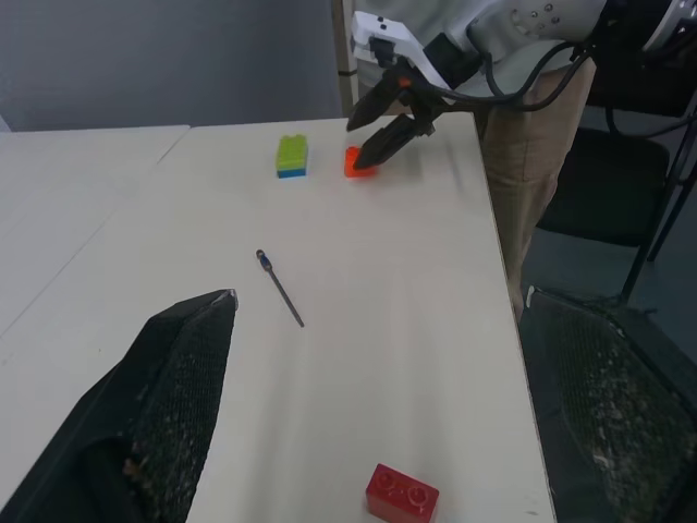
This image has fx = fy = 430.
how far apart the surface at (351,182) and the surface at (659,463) I get 41.2cm.
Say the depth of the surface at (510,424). About 24.2cm.
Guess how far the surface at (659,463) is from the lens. Somewhere near 6.2cm.
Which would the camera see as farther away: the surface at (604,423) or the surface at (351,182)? The surface at (351,182) lies farther out.
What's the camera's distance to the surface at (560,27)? 35.2cm from the camera.
